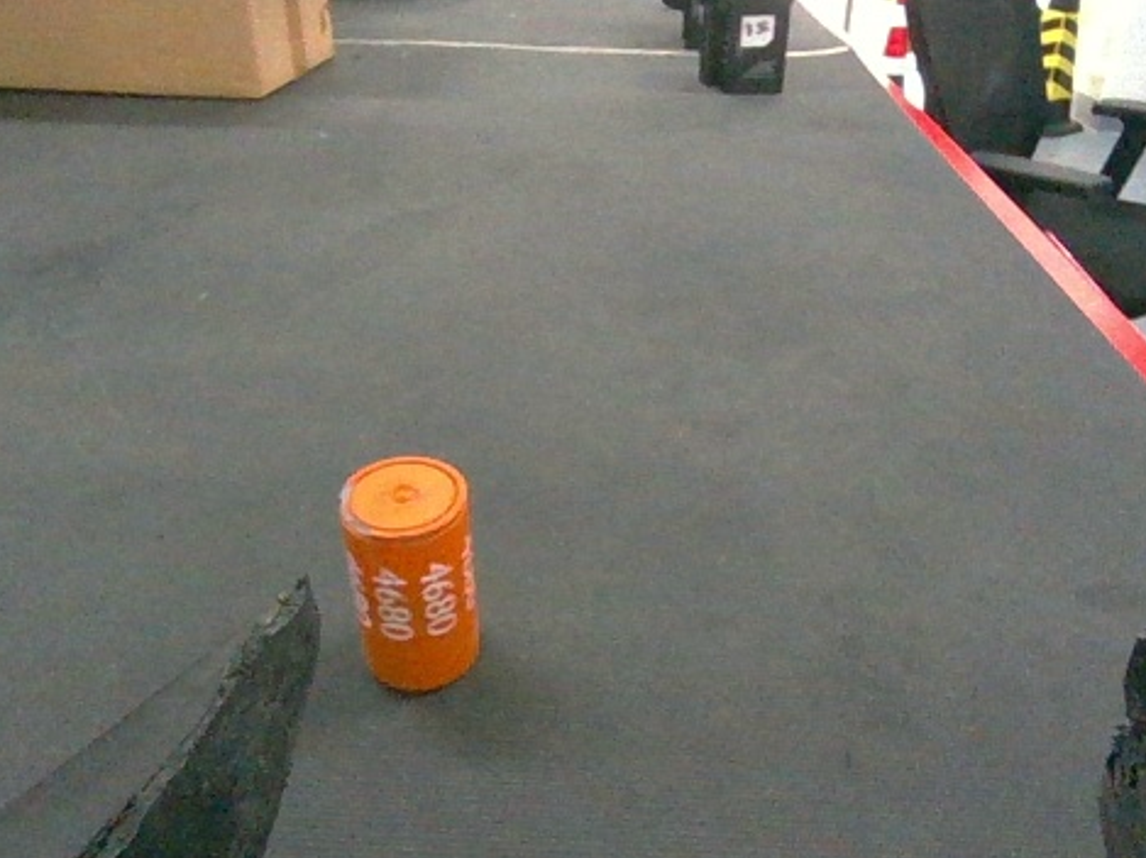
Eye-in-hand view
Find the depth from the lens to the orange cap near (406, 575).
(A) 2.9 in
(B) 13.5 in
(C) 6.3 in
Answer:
B
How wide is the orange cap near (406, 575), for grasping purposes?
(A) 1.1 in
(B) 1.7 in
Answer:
B
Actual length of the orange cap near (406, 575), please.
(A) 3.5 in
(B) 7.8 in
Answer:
A
